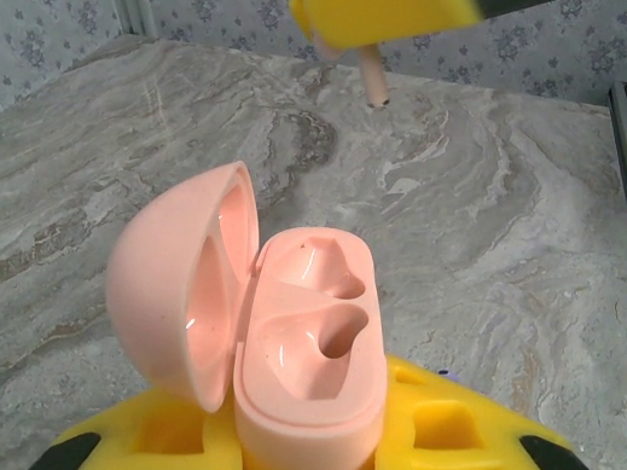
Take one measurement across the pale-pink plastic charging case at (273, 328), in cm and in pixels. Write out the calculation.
True span: about 4.4 cm
Edge pixels: (149, 204), (380, 435)
Span in pixels = sqrt((380 - 149)^2 + (435 - 204)^2) = 327 px
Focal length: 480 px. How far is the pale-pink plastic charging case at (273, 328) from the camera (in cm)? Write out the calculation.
Depth = focal length * true span / span in pixels = 480 * 4.4 / 327 = 6.5 cm
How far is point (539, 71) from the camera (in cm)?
63.6
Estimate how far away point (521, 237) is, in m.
0.412
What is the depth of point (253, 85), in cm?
62.4
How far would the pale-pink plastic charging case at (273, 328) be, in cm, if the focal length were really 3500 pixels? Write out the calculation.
Depth = focal length * true span / span in pixels = 3500 * 4.4 / 327 = 47.1 cm
